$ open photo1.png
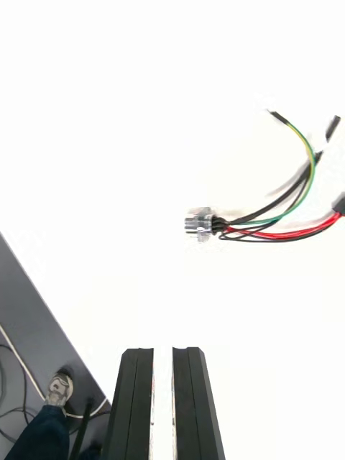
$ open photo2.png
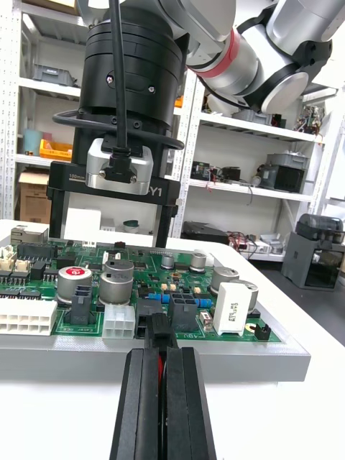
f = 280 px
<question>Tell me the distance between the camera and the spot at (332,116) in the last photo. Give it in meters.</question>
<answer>Somewhere near 2.647m.</answer>
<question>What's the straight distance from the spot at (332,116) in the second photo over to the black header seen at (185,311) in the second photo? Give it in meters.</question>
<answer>I'd say 3.131m.</answer>
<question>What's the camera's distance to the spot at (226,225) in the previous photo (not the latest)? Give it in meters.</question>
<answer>Roughly 0.288m.</answer>
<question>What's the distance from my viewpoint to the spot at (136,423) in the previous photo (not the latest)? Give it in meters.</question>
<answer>Roughly 0.080m.</answer>
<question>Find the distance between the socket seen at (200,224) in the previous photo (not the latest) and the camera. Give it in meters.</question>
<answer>It's roughly 0.292m from the lens.</answer>
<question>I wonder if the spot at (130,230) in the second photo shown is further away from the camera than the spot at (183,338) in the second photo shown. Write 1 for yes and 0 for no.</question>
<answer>1</answer>
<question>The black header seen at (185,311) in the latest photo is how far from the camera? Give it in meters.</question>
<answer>Roughly 0.150m from the viewpoint.</answer>
